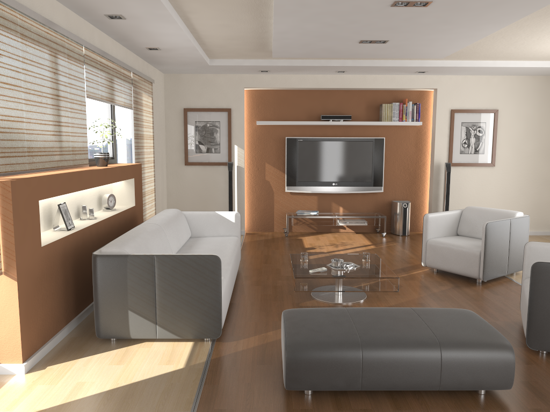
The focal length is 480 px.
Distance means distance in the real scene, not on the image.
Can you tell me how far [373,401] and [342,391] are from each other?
19 cm

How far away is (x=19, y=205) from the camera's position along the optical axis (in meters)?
2.92

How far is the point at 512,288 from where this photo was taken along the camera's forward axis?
477cm

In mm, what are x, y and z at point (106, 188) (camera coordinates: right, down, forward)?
(-1841, -197, 5208)

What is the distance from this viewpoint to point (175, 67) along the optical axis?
22.2 feet

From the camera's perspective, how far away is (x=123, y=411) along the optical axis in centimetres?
254

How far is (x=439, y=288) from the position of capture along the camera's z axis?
4.78 meters

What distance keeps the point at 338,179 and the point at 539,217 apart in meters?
3.28

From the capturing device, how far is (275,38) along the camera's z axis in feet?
16.0

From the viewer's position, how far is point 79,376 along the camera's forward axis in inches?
115

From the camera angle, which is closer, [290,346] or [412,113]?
[290,346]

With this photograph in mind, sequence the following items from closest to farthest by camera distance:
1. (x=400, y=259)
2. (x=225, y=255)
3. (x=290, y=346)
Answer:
(x=290, y=346)
(x=225, y=255)
(x=400, y=259)

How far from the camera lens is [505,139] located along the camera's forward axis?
7.50 meters

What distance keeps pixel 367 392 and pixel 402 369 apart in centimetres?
28

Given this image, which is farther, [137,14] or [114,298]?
[137,14]

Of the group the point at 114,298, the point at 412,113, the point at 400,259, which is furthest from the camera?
the point at 412,113

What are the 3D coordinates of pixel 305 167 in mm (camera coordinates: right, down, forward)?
(498, -619, 7678)

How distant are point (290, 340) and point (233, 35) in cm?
361

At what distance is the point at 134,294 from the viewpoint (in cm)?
333

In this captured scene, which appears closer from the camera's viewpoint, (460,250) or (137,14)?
(137,14)

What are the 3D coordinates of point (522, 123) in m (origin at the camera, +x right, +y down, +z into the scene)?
(3.88, -1.29, 7.47)

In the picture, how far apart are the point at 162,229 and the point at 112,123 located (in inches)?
75.3

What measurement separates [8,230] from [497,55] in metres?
5.97
